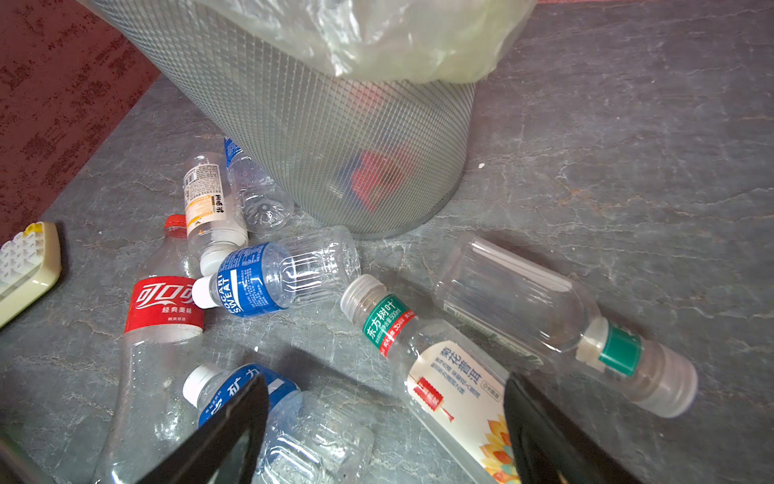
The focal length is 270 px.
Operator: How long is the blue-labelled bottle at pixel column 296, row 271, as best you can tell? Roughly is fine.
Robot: 16 cm
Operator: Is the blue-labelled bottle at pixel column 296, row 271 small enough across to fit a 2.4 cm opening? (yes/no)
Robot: no
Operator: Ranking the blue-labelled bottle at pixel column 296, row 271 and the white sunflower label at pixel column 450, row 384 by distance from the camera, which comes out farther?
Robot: the blue-labelled bottle
